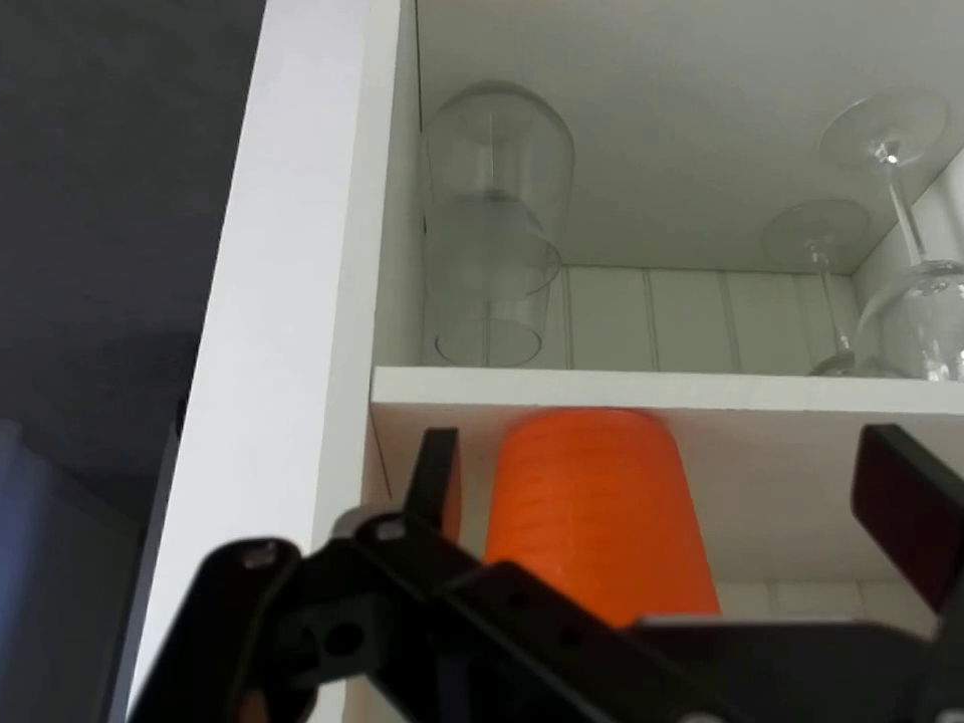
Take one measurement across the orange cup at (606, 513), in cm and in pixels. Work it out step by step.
True size ~ 6.1 cm
Edge pixels: (487, 529), (693, 503)
Size in the image = sqrt((693 - 487)**2 + (529 - 503)**2) = 208 px
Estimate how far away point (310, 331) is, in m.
0.58
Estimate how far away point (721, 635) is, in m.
0.09
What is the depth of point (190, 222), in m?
2.37
